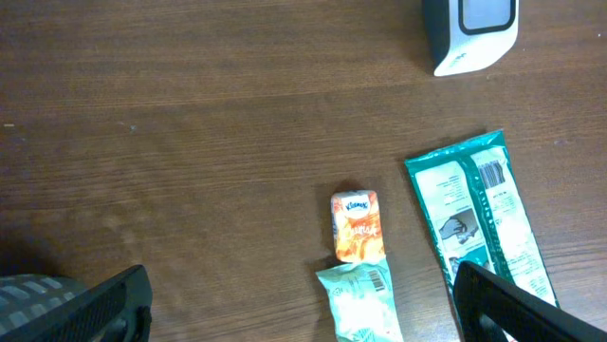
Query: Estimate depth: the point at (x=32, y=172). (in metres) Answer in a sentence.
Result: The camera depth at the point at (x=32, y=172) is 0.331 m.
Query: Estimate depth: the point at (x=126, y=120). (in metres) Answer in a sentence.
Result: The camera depth at the point at (x=126, y=120) is 0.351 m.
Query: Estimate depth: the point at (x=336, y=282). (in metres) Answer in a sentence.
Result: The camera depth at the point at (x=336, y=282) is 0.336 m.
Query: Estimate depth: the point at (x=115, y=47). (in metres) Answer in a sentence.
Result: The camera depth at the point at (x=115, y=47) is 0.357 m.
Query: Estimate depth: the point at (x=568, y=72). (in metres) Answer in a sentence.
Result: The camera depth at the point at (x=568, y=72) is 0.438 m.
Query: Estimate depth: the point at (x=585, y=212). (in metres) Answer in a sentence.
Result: The camera depth at the point at (x=585, y=212) is 0.418 m.
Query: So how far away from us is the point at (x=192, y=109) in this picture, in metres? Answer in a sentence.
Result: From the lens, the point at (x=192, y=109) is about 0.362 m away.
